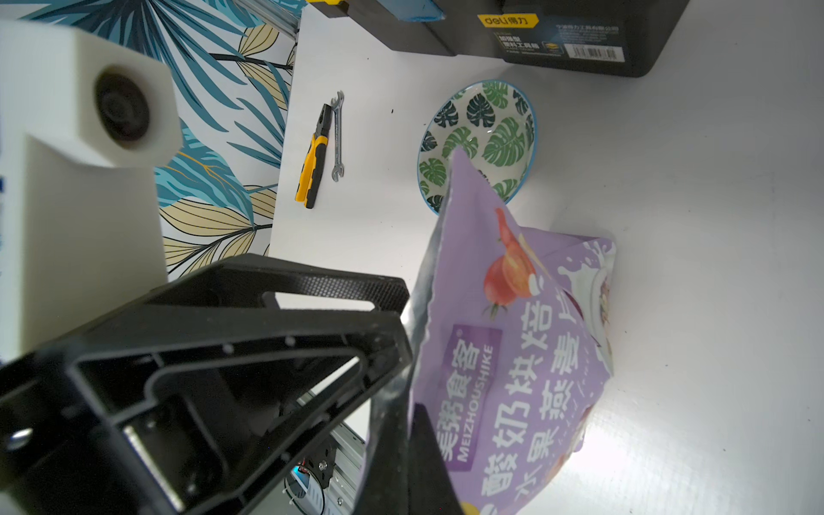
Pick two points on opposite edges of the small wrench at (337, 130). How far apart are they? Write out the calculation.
Real span ~ 14.2 cm
Edges: (337, 95), (337, 181)
Span in the image = 181 - 95 = 86 px
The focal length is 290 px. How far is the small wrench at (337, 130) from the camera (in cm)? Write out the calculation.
Depth = focal length * real span / span in the image = 290 * 14.2 / 86 = 47.9 cm
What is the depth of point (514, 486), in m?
0.111
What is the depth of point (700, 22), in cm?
20.9
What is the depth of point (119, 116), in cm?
8.7
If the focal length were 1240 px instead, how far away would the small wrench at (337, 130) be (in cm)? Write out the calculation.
Depth = focal length * real span / span in the image = 1240 * 14.2 / 86 = 204.7 cm
